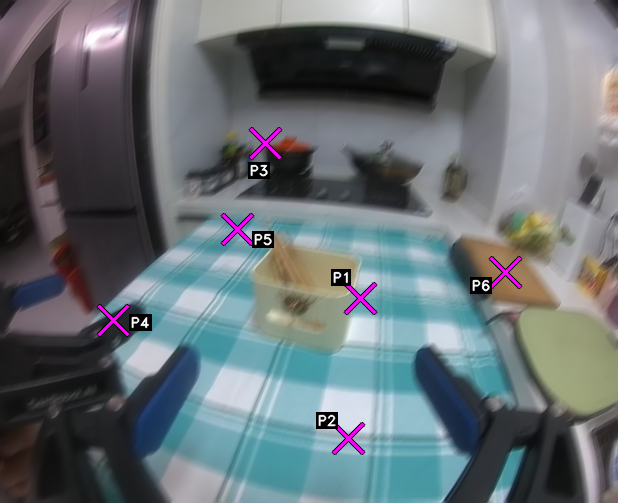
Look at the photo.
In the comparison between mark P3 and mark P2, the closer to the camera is mark P2.
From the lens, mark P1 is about 547 mm away.
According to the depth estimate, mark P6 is 507 mm from the camera.
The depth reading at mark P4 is 109 mm.
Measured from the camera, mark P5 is 847 mm away.
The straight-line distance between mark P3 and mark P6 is 1273 mm.
